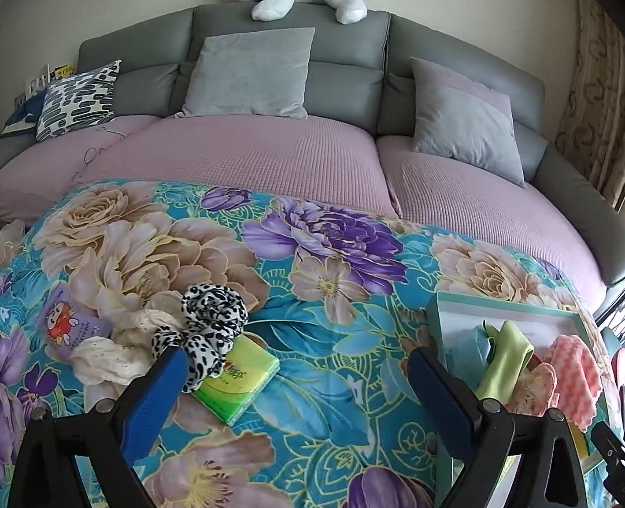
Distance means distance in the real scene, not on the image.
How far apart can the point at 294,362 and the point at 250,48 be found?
911mm

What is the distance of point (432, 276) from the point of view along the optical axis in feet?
1.035

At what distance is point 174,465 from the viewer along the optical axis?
13.5 cm

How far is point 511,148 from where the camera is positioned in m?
0.652

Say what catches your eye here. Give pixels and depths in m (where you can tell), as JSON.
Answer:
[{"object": "leopard-print scrunchie", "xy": [208, 322], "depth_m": 0.188}, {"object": "cream lace cloth", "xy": [120, 348]}, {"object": "purple packet", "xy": [70, 327], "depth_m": 0.175}, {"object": "green tissue pack", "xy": [237, 379], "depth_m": 0.176}]

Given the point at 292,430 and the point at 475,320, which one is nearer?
the point at 292,430

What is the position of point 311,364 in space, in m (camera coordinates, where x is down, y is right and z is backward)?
(0.093, 0.000, -0.217)

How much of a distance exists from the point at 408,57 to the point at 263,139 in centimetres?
69.5

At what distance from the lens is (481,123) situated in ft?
2.098

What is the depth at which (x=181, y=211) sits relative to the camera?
13.46 inches

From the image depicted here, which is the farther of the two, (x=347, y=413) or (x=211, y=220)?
(x=211, y=220)

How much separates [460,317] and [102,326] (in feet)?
1.240

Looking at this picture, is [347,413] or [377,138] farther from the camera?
[377,138]

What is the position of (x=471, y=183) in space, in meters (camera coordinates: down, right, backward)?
(-0.177, 0.392, -0.567)

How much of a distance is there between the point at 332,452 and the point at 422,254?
0.877ft

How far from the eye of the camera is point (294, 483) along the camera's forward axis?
0.469 ft

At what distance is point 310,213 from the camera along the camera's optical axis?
1.235 feet

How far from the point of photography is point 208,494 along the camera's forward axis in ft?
0.408
